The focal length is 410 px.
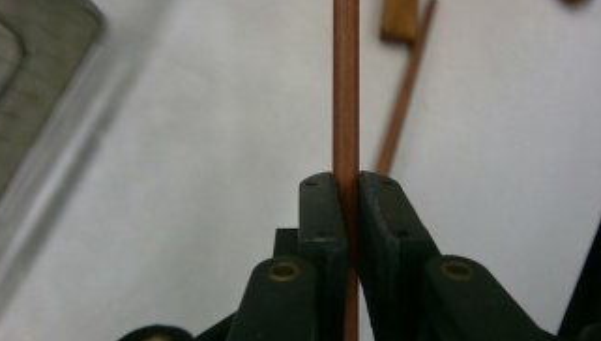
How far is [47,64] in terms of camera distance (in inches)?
6.54

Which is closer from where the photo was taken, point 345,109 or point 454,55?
point 345,109

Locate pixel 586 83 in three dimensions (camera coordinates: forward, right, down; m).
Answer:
(0.180, 0.130, -0.040)

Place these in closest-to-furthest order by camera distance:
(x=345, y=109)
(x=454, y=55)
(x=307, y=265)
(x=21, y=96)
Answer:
(x=307, y=265) < (x=345, y=109) < (x=21, y=96) < (x=454, y=55)

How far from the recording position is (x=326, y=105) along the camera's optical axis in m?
0.181

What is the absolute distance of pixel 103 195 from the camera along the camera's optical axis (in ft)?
0.574

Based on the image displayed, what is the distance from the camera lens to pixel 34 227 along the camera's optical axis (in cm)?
17.2

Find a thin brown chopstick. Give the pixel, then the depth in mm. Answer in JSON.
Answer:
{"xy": [347, 94], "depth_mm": 96}

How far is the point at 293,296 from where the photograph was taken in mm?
64

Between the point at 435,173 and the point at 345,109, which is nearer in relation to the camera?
the point at 345,109

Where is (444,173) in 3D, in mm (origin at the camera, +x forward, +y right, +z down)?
(173, 62, 1)

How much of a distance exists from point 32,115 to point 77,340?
0.307ft

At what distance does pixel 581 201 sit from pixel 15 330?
0.241 meters

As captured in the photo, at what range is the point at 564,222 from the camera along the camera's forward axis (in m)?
0.168

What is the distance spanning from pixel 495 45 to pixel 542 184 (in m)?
0.067

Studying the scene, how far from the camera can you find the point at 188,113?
0.182 meters

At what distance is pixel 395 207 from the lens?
86mm

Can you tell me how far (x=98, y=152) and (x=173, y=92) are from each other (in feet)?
0.137
